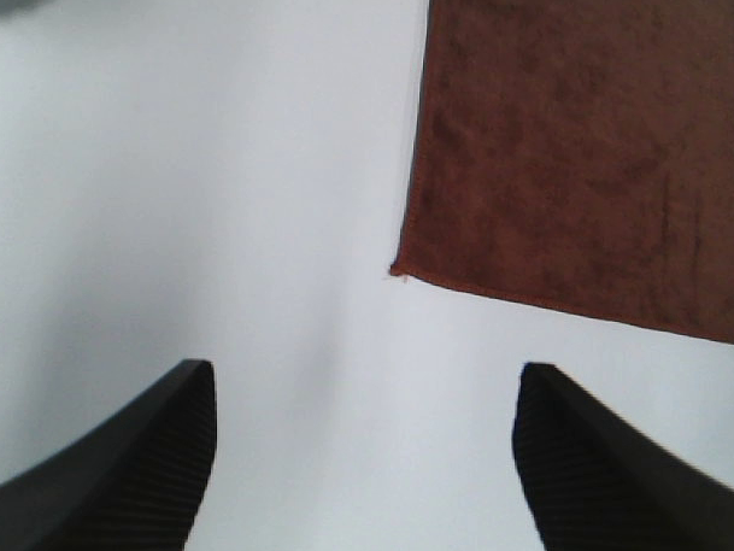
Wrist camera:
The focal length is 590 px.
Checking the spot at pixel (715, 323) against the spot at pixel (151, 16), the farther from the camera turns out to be the spot at pixel (715, 323).
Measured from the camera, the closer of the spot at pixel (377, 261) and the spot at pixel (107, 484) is the spot at pixel (107, 484).
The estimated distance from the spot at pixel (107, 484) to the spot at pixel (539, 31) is three hundred forty-eight millimetres.
